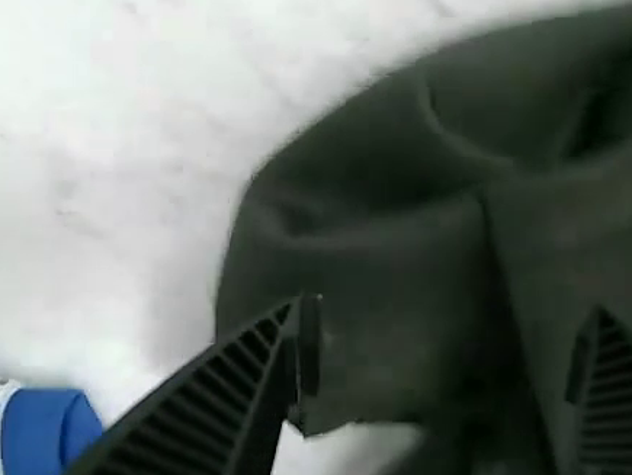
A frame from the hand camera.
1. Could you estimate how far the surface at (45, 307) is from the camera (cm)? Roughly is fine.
20
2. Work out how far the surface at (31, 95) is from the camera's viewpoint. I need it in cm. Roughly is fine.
17
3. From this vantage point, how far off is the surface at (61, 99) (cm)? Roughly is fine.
17
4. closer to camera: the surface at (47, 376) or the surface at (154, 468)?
surface at (154, 468)
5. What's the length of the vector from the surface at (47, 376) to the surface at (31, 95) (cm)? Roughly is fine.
9
